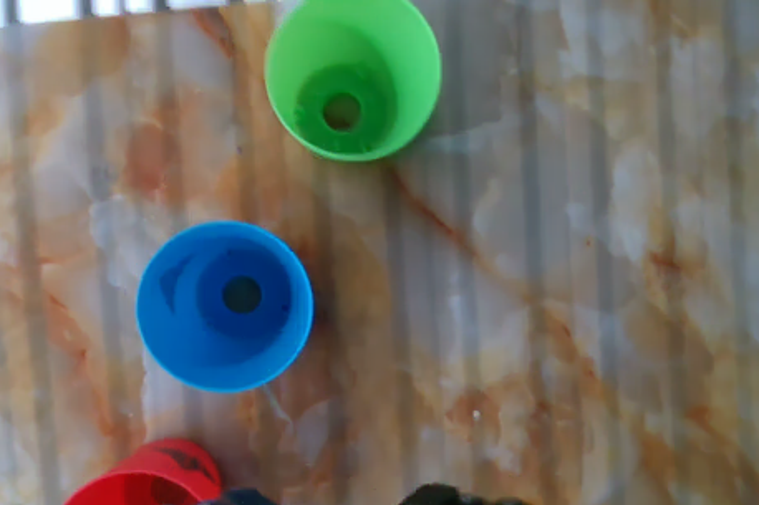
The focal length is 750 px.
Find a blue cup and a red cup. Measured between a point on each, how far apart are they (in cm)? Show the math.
Blue cup: at (226, 292), depth: about 41.1 cm
Red cup: at (168, 474), depth: about 32.6 cm
Offset in the image plane: about 8.0 cm
Depth offset = 41.1 - 32.6 = 8.5 cm
Total distance = sqrt(offset in the image plane^2 + depth offset^2) = sqrt(8.0^2 + 8.5^2) = 11.7 cm
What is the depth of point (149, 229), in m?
0.407
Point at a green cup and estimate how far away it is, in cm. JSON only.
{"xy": [352, 58], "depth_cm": 39.5}
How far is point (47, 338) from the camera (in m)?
0.406
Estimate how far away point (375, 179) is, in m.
0.414
